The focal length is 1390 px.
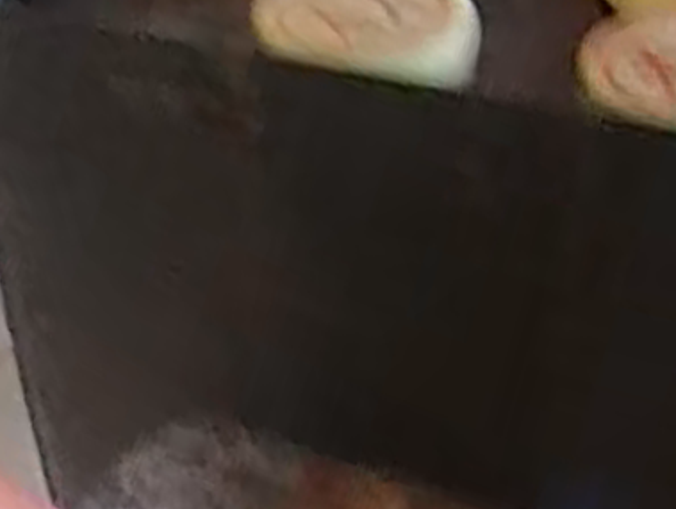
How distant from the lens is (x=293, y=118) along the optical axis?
2.089ft

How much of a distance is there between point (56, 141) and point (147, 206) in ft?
0.193

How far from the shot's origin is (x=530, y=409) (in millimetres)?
710

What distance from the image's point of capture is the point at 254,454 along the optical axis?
743 mm

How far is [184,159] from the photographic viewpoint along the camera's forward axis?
674 mm

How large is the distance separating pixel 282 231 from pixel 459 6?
0.133 m

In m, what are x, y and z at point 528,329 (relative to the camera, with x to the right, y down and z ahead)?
(0.091, 0.036, 0.680)

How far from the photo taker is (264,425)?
749 millimetres

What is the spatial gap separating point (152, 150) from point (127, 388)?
156mm

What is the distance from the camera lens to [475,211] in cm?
63.8

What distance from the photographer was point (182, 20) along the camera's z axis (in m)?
0.718

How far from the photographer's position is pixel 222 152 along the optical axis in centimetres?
65.9

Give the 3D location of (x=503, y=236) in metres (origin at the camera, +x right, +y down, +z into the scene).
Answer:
(0.075, -0.008, 0.645)

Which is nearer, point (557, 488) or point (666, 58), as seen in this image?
point (666, 58)

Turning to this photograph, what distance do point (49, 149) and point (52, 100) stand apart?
0.029m

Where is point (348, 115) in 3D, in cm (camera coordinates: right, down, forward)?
(0.4, -6.1, 62.6)

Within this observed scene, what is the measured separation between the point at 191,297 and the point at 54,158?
10.2 centimetres

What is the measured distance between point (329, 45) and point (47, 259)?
0.710ft

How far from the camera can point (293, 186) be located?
25.88 inches

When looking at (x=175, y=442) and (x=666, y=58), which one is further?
(x=175, y=442)

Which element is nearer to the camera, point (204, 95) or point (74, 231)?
point (204, 95)
